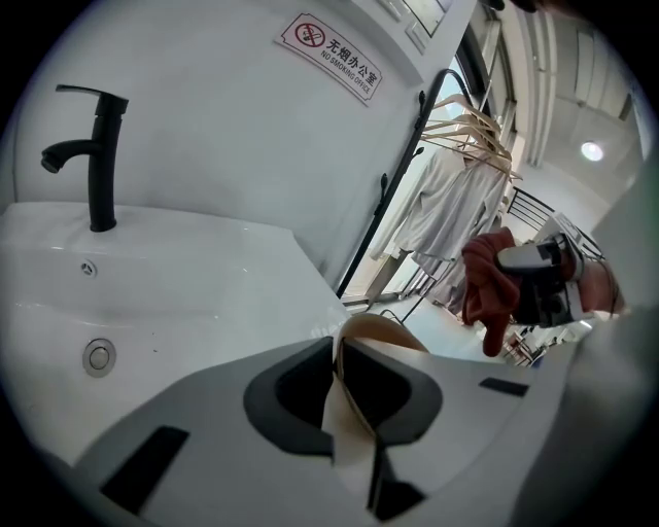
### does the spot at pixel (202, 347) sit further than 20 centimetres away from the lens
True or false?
False.

